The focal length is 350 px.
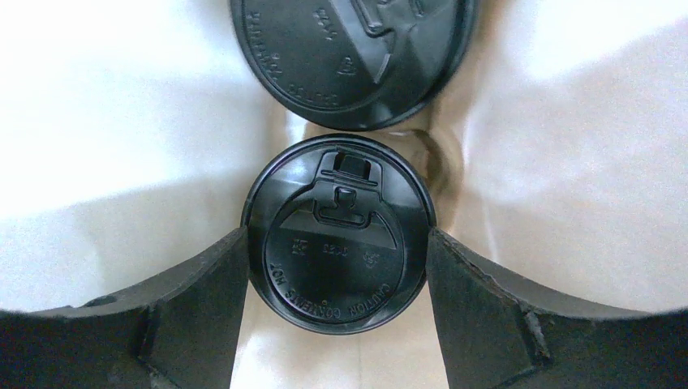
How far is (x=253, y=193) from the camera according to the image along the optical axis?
0.452ft

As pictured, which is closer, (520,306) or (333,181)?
(520,306)

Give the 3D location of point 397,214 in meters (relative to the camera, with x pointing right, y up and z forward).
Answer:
(0.021, -0.007, 0.137)

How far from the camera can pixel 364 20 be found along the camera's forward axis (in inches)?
4.49

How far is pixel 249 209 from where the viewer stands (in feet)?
0.458

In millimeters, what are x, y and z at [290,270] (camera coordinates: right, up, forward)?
(-21, -31, 144)

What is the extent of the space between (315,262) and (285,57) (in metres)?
0.079

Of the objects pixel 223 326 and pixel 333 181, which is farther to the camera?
pixel 333 181

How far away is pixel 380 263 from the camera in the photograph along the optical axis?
0.143m

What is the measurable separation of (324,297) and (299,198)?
0.043 meters

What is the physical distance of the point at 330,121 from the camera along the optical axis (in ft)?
0.441

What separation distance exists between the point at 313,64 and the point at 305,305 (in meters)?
0.095

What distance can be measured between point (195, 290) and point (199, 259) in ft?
0.060

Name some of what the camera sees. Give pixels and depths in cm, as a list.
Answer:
- lidded black coffee cup (337, 267): 14.5 cm

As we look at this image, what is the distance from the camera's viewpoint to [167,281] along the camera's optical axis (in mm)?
88

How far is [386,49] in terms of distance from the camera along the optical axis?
118 mm

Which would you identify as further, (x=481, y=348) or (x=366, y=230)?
(x=366, y=230)

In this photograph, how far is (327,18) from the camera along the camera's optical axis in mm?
116
